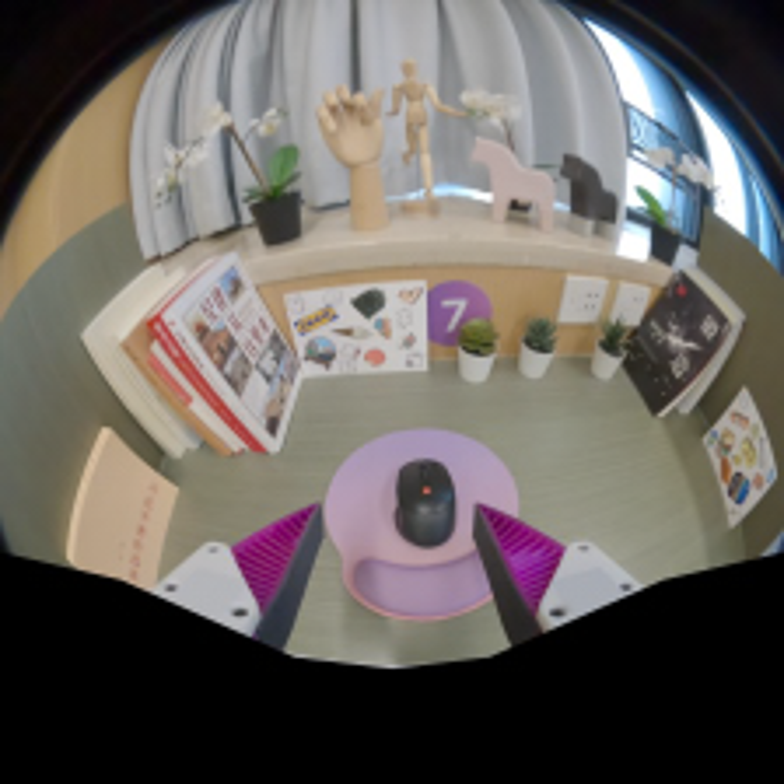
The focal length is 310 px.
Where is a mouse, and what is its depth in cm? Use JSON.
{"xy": [425, 488], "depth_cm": 31.1}
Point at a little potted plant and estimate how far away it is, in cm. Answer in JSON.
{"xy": [537, 348], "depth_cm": 44.4}
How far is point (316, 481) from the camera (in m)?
0.376
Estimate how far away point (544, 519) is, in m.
0.309
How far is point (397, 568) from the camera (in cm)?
27.4
